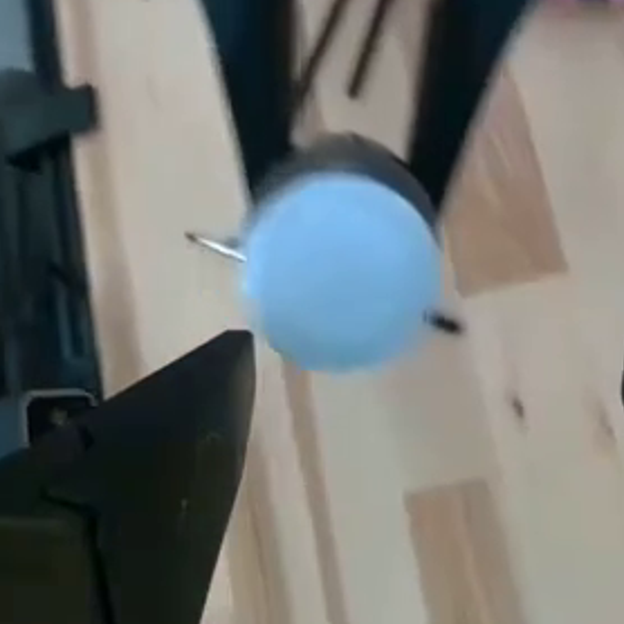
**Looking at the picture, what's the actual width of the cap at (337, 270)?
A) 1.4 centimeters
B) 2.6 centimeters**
B

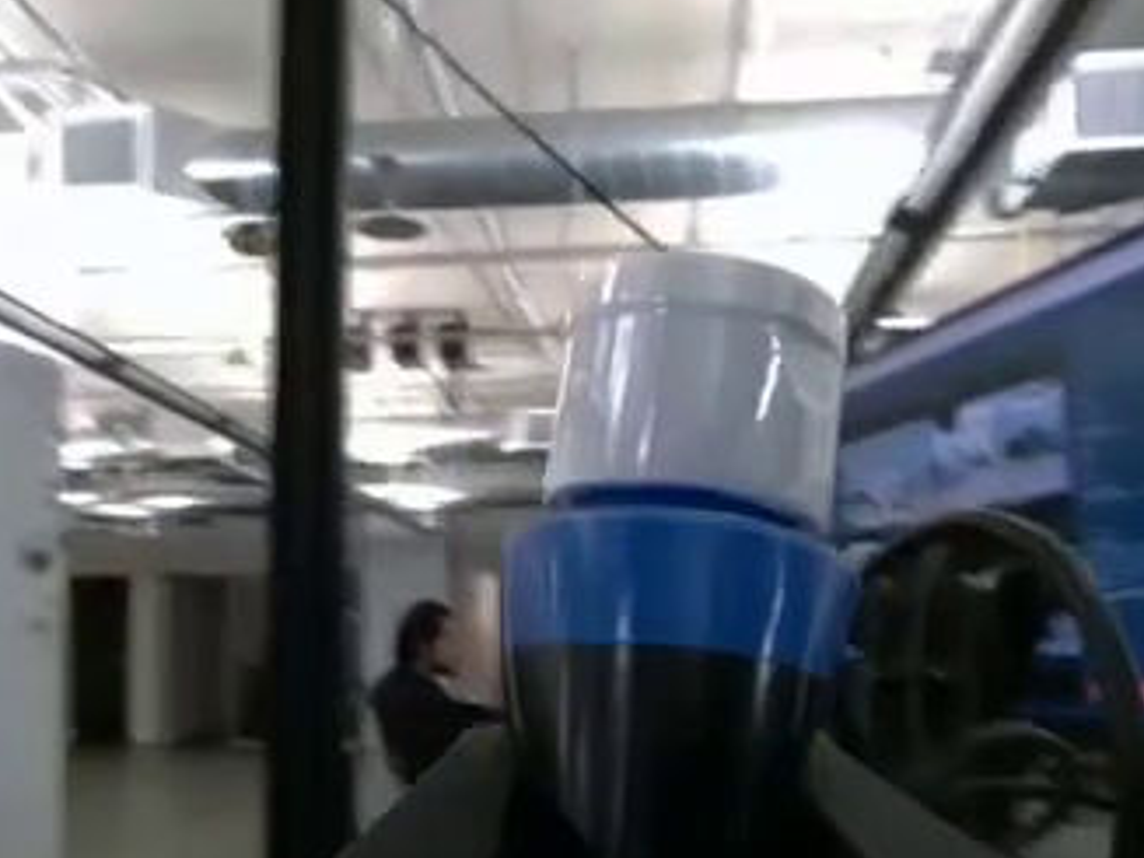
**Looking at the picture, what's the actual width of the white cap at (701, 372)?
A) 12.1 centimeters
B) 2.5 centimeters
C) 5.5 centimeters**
B

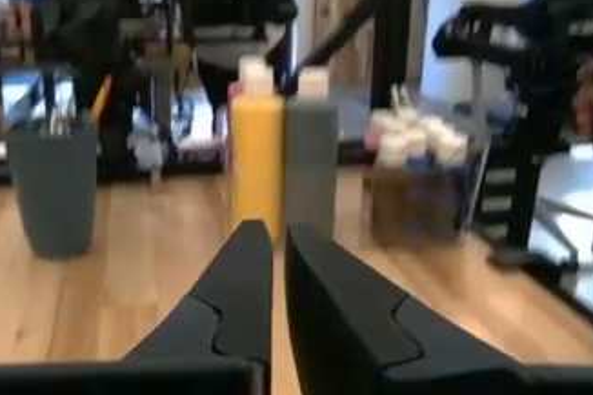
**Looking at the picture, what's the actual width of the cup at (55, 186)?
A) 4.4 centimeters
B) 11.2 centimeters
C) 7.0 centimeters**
C

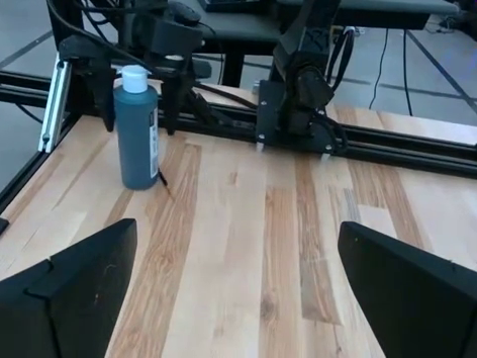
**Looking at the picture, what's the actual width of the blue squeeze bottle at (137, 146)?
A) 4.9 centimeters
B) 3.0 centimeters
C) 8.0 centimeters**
A

